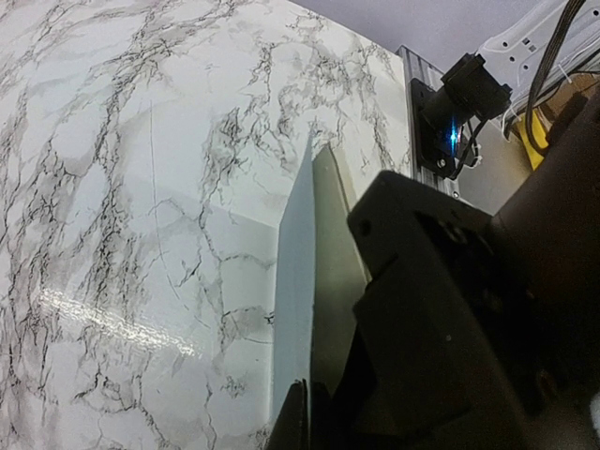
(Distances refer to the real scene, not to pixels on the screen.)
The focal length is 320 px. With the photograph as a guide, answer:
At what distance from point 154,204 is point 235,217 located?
2.62 inches

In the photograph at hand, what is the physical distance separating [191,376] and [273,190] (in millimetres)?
166

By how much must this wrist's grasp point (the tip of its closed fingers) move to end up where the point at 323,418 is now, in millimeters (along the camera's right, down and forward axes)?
(4, -6, -22)

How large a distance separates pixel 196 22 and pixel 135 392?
40.1 cm

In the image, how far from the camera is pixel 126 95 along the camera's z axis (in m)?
0.249

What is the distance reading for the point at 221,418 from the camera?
187 mm

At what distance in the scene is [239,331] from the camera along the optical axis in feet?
0.715

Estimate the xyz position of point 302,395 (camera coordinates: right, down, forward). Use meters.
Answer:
(-0.001, 0.047, 0.083)

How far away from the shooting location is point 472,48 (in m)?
0.496

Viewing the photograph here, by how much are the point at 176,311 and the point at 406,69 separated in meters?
0.514

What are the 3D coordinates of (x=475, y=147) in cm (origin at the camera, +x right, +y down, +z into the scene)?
(28.8, -14.2, 47.3)

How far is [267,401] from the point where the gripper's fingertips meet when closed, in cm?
13.5

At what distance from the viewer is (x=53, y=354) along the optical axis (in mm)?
155

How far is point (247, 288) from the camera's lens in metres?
0.233

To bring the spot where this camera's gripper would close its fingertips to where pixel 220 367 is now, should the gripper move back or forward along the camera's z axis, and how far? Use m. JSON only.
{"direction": "forward", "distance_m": 0.109}

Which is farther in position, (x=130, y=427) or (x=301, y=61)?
(x=301, y=61)

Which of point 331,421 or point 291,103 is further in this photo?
point 291,103

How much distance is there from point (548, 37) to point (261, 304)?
384 millimetres

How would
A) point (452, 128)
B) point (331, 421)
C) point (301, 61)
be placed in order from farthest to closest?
1. point (452, 128)
2. point (301, 61)
3. point (331, 421)

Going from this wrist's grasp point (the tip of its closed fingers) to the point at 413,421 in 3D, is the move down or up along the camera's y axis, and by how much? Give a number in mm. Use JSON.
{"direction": "up", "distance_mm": 24}

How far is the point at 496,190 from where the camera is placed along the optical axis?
1.500 feet

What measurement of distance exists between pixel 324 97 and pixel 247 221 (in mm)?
194

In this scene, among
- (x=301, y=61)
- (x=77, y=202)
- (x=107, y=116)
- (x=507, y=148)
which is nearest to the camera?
(x=77, y=202)

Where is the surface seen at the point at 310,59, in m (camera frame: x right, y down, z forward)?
(0.006, -0.228, 0.379)

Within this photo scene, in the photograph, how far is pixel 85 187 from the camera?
206 mm

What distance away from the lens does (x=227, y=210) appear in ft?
0.820

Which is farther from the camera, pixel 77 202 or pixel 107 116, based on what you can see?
pixel 107 116
